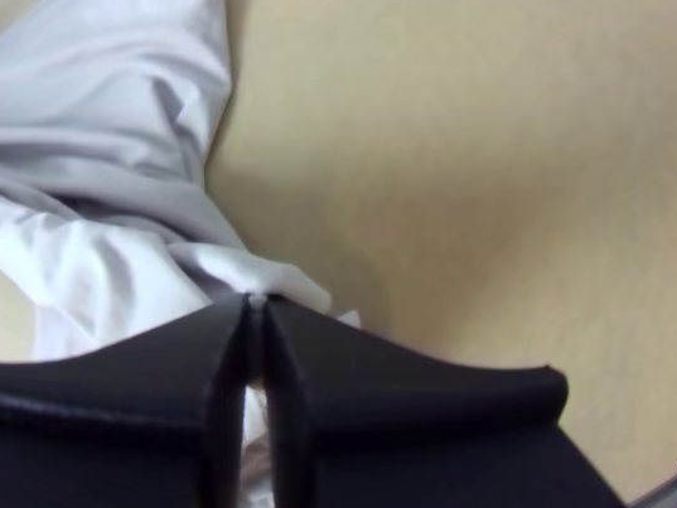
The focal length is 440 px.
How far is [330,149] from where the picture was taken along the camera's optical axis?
0.26 m

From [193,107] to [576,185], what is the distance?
253 millimetres

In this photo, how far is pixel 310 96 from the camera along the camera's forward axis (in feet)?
0.88

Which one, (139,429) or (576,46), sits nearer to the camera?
(139,429)

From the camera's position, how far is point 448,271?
0.24 m

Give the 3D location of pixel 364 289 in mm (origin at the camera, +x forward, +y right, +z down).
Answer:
(245, 15, 20)

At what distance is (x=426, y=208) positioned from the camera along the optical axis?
0.25 metres

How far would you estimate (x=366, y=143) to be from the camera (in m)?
0.26

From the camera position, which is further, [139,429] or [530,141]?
[530,141]

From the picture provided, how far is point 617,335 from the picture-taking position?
8.76 inches

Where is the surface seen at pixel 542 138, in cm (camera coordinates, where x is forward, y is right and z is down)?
(24.7, 13.3, -6.7)

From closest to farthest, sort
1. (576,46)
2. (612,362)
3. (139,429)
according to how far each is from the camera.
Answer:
1. (139,429)
2. (612,362)
3. (576,46)

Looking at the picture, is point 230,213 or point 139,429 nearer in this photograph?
point 139,429

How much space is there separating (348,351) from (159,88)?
273mm

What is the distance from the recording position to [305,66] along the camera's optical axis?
0.27m

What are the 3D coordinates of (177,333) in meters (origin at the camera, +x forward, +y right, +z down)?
(0.070, -0.027, 0.014)

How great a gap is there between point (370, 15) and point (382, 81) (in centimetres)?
5.8

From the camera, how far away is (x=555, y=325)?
229 mm

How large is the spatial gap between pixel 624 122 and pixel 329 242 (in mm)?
220

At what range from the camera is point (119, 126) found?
0.27 m

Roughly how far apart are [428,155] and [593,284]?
5.15 inches

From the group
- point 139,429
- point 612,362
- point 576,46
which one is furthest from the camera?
point 576,46

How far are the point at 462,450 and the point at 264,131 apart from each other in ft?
0.83
